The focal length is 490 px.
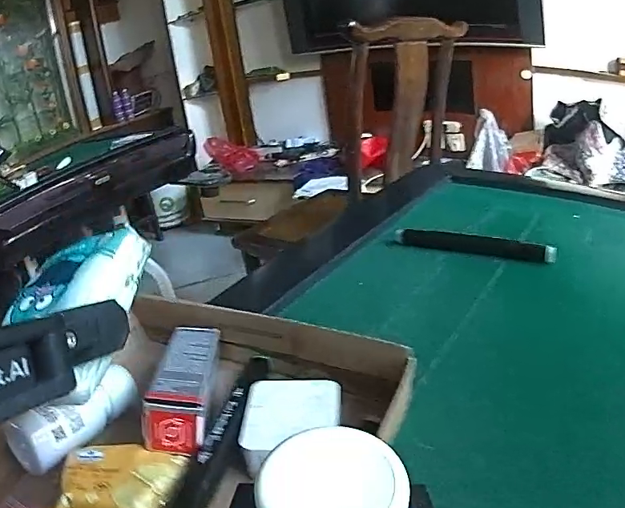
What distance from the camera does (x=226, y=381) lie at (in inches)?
11.39

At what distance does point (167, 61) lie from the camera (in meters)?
3.007

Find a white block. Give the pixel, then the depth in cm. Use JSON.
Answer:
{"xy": [292, 409], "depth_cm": 22.9}

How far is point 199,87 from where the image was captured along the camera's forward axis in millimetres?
2862

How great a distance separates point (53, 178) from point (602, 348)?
155.9 cm

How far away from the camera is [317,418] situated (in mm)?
223

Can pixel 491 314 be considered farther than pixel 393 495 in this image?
Yes

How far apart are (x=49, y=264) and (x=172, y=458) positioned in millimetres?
104

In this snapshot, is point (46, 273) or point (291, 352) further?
point (291, 352)

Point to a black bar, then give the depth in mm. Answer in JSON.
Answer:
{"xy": [473, 245], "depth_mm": 427}

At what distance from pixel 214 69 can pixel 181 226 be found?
99.0 centimetres

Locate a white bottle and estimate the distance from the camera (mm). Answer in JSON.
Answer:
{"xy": [62, 420], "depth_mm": 217}

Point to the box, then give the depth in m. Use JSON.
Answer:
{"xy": [338, 348], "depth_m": 0.263}

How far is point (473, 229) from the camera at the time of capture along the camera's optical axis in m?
0.477

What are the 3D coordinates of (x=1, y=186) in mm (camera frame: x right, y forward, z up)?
(-1052, 1448, 291)

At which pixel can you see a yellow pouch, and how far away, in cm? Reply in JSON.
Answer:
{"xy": [121, 490], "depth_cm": 18.1}

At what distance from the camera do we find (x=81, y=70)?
115.07 inches

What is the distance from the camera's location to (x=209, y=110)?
115.37 inches

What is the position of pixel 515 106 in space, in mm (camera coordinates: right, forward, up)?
(879, 2017, 700)

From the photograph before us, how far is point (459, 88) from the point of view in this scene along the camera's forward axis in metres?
2.119

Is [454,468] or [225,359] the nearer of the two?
[454,468]

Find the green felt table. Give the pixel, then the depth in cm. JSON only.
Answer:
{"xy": [535, 339], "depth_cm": 30.1}

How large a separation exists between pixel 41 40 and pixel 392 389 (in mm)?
3328
